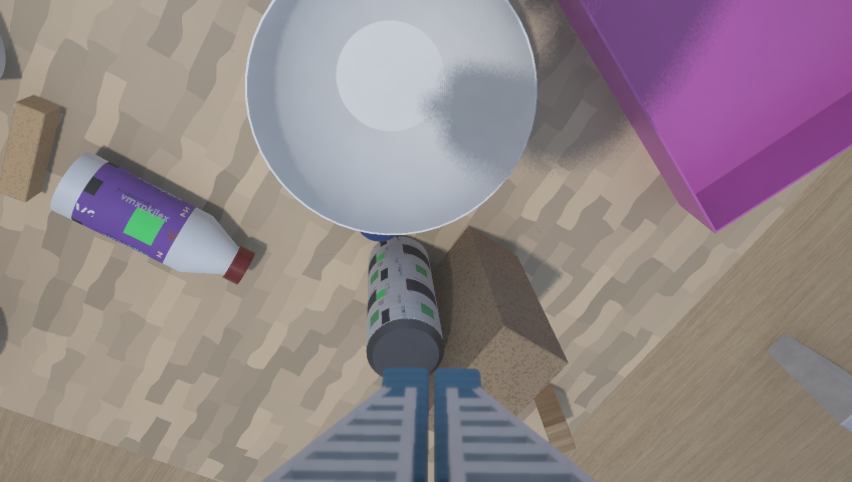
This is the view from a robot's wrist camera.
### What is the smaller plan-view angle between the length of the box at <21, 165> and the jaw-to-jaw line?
roughly 63°

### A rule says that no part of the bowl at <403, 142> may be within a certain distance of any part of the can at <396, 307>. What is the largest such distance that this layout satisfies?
roughly 1.7 in

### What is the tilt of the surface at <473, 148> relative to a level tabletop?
roughly 57°

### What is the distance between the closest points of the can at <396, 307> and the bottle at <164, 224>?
roughly 3.7 in

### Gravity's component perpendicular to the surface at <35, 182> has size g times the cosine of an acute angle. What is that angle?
roughly 90°

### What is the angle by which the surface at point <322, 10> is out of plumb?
roughly 40°

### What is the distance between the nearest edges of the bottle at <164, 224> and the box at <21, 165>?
roughly 0.9 in

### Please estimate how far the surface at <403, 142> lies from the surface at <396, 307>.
roughly 5.3 in

